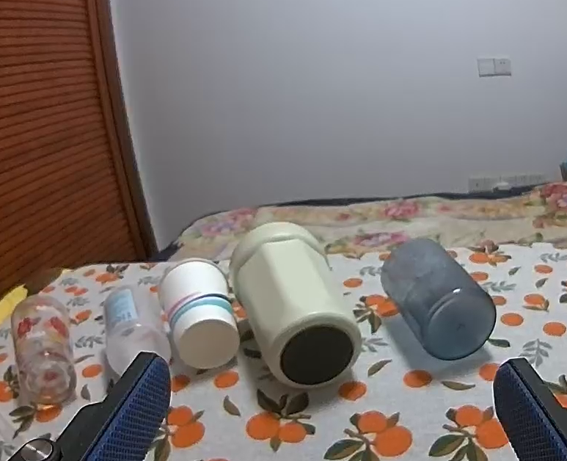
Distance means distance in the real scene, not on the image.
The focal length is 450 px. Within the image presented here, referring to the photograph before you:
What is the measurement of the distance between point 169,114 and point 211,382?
2.26 m

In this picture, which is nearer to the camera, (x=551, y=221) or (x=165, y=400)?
(x=165, y=400)

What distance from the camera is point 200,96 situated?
2323 millimetres

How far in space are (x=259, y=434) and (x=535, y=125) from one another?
225.3 cm

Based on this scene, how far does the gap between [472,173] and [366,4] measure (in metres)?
1.02

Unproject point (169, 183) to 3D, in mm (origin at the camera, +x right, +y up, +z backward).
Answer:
(-663, 271, -2542)

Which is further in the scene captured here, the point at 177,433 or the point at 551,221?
the point at 551,221

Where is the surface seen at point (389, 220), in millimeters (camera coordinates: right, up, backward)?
(328, 31, -1372)

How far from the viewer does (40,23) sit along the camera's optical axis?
1.03m

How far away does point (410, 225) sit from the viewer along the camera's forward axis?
130.0cm

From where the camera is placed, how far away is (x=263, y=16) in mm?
2107

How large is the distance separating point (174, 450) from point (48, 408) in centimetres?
13.8

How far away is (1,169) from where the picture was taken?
2.999ft

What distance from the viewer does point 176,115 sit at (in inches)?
94.04

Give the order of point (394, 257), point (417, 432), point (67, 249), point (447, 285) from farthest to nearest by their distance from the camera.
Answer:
point (67, 249) > point (394, 257) > point (447, 285) > point (417, 432)

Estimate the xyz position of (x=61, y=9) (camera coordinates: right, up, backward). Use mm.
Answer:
(-674, 648, -1110)

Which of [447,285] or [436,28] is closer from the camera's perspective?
[447,285]

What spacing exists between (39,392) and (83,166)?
3.461 ft

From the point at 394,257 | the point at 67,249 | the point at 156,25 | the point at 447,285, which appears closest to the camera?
the point at 447,285

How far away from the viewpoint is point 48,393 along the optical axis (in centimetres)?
32.3

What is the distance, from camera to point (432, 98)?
6.825 ft

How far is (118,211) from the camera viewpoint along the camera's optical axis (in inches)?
55.40

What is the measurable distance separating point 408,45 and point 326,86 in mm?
462
